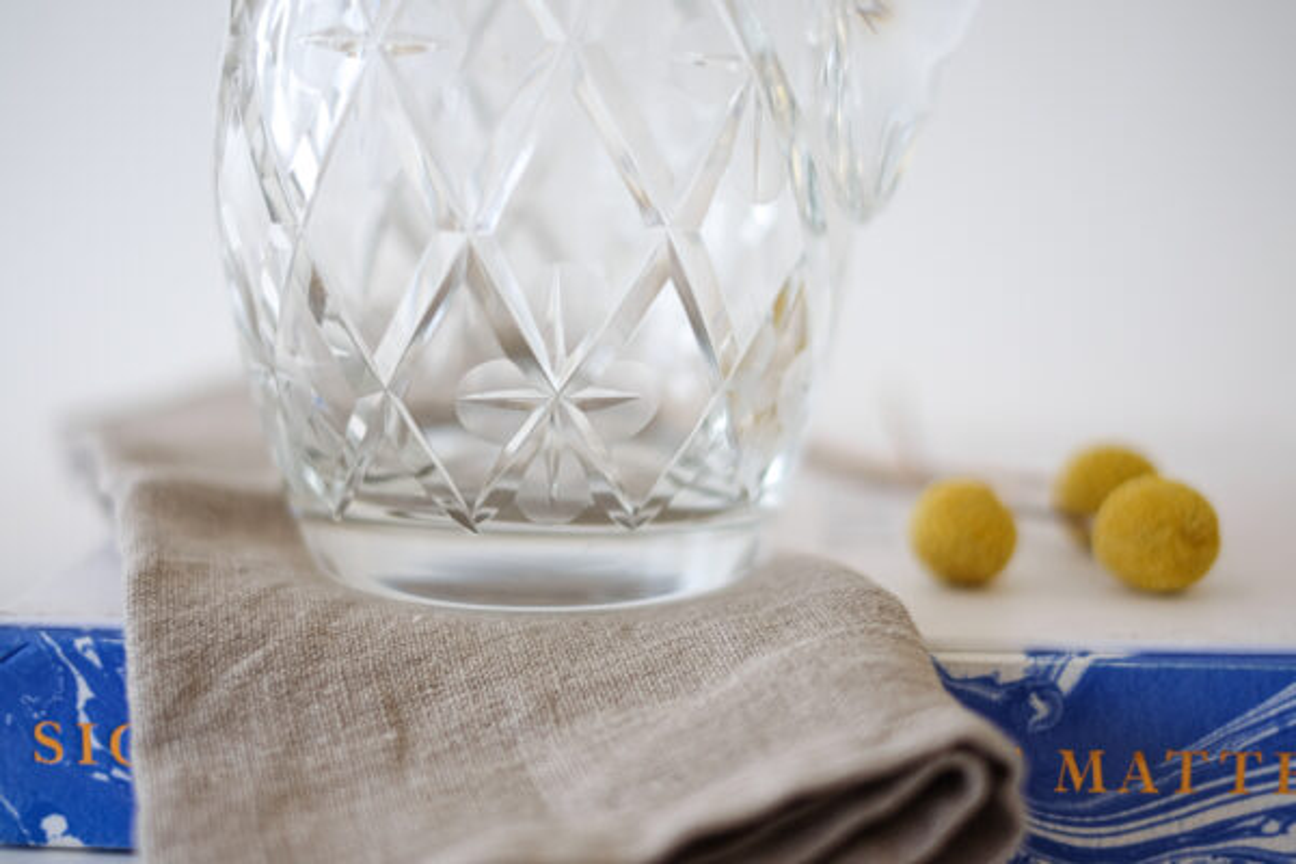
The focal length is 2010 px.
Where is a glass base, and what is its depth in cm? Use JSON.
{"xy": [530, 564], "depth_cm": 35.0}
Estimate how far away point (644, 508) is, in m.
0.35
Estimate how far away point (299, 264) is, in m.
0.34
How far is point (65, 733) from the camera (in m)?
0.35
